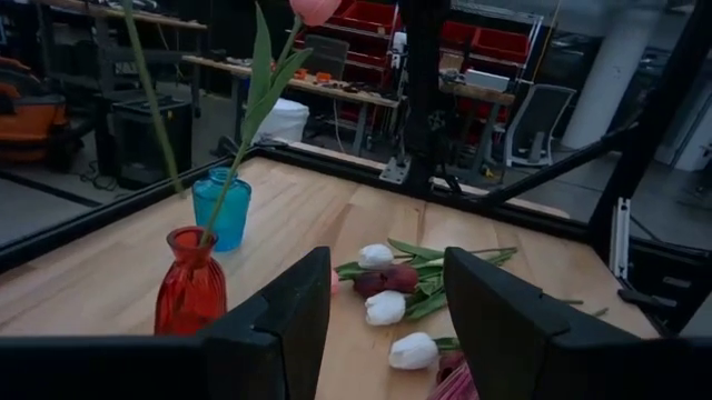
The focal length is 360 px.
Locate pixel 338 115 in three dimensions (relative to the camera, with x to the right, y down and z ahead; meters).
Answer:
(-0.201, -0.909, 3.711)

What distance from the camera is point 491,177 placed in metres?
3.319

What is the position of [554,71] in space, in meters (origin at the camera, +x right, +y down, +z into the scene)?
(2.259, -1.516, 4.112)

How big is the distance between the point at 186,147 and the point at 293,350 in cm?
276.0

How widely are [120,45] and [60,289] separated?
3788 mm

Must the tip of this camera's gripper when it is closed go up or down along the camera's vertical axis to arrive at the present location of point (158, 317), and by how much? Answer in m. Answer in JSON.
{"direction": "down", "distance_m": 0.075}

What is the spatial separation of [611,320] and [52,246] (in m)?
0.698

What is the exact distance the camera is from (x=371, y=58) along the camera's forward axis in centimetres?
354.2

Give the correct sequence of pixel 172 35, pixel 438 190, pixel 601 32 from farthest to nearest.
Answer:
1. pixel 601 32
2. pixel 172 35
3. pixel 438 190

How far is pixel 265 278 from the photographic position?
16.88 inches

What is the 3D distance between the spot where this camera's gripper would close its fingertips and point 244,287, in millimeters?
337

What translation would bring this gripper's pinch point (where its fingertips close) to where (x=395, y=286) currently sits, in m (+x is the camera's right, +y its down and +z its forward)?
(0.030, 0.071, 0.282)

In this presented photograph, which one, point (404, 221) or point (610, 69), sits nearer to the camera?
point (404, 221)

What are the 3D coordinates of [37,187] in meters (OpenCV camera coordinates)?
(-1.864, -0.093, 2.069)

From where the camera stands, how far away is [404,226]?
0.632 meters

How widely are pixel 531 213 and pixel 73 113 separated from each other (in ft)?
9.742

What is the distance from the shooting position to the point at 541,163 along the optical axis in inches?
120.90

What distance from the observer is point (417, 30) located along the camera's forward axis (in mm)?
578

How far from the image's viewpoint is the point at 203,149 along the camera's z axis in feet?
9.619

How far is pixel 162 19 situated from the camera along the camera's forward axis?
323.4 cm

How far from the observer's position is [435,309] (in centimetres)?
42.7

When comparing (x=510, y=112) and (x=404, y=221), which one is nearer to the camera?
(x=404, y=221)

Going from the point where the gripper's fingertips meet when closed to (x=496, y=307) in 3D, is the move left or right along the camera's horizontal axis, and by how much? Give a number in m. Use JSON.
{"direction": "right", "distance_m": 0.019}

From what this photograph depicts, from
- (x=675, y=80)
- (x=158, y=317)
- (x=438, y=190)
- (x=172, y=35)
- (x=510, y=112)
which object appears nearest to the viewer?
(x=158, y=317)

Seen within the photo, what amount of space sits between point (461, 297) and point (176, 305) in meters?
0.268

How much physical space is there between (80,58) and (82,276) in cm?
372.3

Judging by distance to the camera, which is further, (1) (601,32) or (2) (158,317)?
(1) (601,32)
